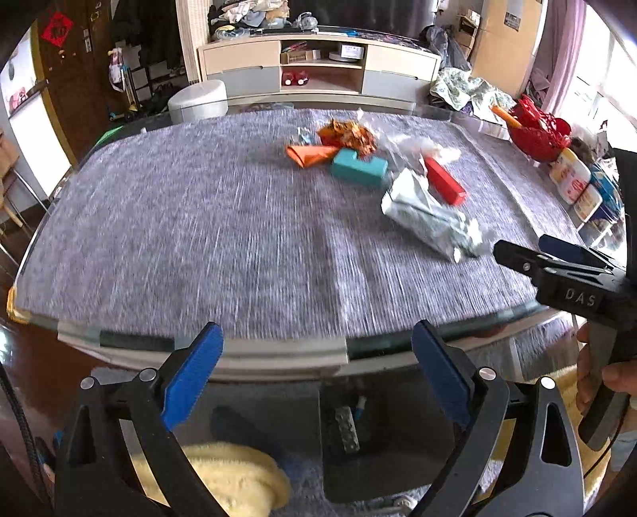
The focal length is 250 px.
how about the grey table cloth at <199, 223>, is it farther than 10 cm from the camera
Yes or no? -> yes
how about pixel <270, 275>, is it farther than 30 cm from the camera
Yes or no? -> no
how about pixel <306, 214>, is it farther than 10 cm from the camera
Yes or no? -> yes
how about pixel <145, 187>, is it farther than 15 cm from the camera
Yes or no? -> yes
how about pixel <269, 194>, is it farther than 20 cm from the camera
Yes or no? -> yes
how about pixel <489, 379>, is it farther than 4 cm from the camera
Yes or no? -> yes
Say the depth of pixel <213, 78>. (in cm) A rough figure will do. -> around 111 cm
